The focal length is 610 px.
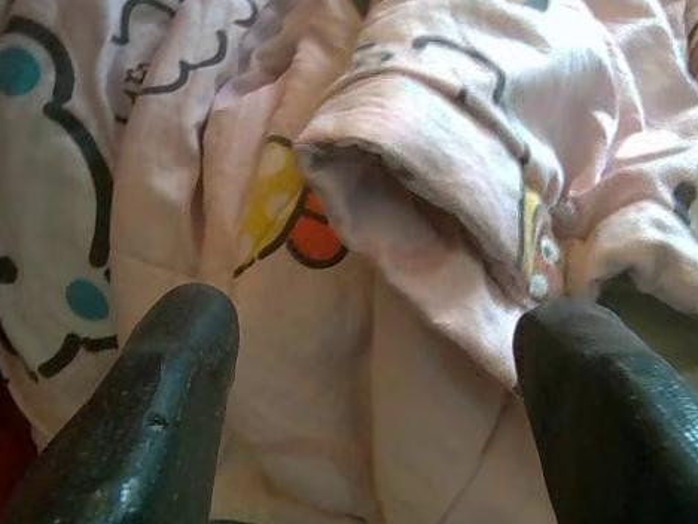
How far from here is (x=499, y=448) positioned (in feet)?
0.789

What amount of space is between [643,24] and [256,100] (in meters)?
0.234

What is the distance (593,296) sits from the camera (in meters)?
0.247

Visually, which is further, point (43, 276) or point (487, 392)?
point (43, 276)

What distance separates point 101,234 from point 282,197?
117mm

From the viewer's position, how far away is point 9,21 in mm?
319

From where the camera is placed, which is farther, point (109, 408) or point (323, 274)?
point (323, 274)

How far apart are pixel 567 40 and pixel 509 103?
0.063 m

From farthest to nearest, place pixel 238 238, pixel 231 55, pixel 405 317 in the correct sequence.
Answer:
pixel 231 55, pixel 238 238, pixel 405 317

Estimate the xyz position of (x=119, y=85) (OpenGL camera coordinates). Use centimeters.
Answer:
(-12.3, 9.4, -32.1)

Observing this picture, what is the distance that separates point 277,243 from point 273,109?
0.271 ft

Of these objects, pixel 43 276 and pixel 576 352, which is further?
pixel 43 276

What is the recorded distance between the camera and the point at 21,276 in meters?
0.349

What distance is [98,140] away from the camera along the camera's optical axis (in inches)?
12.52

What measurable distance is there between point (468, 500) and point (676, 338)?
11.0 centimetres

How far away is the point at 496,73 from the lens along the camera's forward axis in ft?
0.742

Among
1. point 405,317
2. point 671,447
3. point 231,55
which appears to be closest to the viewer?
point 671,447

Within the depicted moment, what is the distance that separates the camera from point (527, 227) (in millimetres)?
228

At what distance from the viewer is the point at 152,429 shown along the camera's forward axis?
0.062 metres

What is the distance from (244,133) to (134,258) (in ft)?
0.278

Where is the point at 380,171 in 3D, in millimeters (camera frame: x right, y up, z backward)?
(10, 29, -198)

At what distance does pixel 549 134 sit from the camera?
261 mm

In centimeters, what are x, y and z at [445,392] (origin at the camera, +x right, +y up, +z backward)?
(3.7, -5.1, -23.6)
